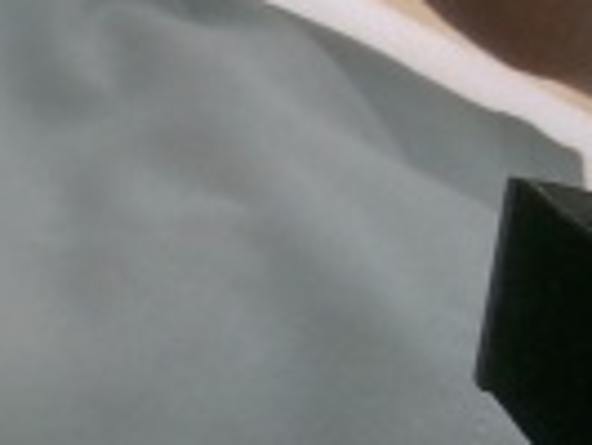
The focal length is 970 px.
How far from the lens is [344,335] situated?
165 mm

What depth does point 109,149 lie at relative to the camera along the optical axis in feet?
0.586

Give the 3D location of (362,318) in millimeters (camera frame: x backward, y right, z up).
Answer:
(-169, 10, -16)

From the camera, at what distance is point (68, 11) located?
0.651 feet

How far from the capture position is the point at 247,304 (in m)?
0.163

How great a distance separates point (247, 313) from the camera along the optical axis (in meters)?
0.161

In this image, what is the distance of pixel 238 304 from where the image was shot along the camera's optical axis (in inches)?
6.37

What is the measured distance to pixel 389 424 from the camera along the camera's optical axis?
157 mm

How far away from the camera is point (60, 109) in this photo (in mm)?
182

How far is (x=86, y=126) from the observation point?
7.11 inches

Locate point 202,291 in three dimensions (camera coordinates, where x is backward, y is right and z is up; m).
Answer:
(-0.161, -0.016, -0.011)
